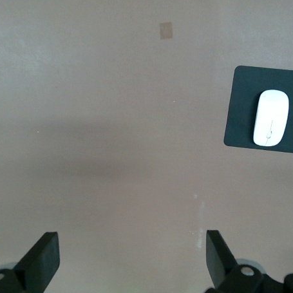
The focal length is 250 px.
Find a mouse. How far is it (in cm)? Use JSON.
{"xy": [271, 118], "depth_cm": 47.9}
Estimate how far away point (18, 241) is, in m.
0.615
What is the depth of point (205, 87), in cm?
49.7
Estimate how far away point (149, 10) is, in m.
0.474
